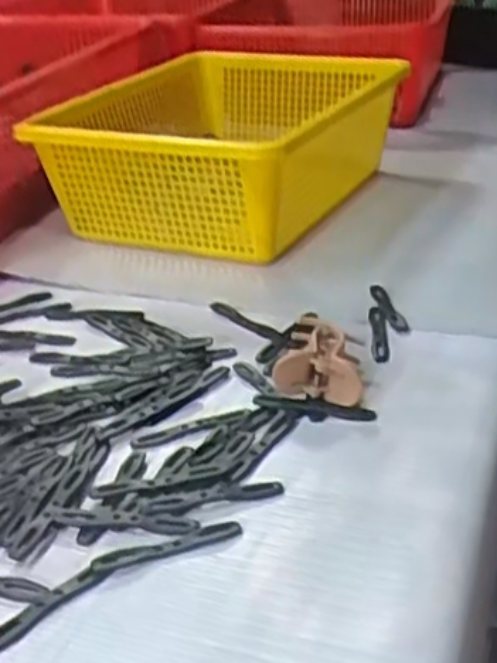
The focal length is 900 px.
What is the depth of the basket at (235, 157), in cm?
81.0
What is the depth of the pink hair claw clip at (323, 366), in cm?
52.9
